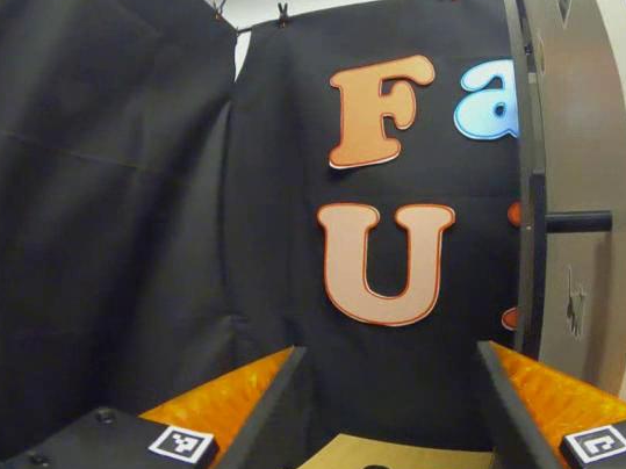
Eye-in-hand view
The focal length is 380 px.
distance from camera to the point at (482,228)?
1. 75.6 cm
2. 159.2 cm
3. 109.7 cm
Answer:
1
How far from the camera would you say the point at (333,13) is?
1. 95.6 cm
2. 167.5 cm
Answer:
1
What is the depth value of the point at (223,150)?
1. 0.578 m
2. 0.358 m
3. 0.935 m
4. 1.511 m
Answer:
3
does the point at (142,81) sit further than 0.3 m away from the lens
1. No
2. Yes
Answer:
2
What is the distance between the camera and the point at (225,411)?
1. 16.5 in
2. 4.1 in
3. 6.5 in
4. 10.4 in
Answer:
2
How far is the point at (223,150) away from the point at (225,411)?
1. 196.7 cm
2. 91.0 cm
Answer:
2
